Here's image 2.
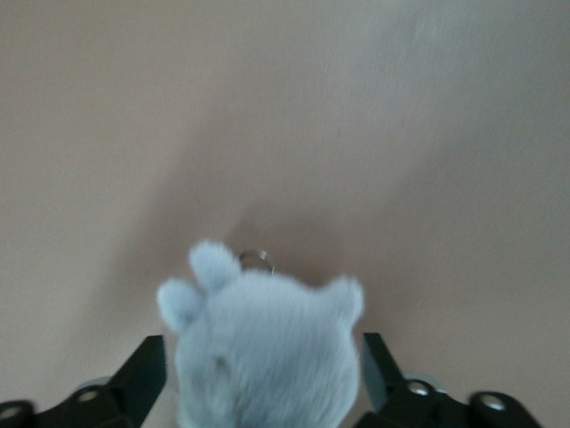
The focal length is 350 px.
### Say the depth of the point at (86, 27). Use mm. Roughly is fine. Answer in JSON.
{"result_mm": 209}

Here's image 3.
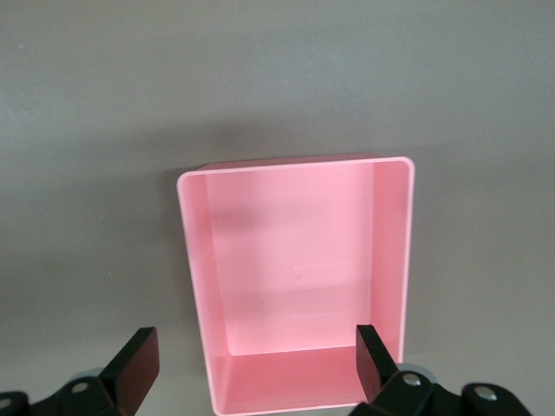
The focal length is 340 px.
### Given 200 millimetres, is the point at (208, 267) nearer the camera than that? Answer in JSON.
{"result": false}

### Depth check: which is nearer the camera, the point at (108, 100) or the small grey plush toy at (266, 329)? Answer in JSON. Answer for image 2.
{"result": "small grey plush toy at (266, 329)"}

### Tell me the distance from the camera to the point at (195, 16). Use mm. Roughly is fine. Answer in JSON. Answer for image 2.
{"result_mm": 198}

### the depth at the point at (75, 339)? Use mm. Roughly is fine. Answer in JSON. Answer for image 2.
{"result_mm": 228}

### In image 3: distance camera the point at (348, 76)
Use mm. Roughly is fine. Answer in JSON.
{"result_mm": 405}

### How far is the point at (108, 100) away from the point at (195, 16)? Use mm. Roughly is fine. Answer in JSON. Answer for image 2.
{"result_mm": 73}

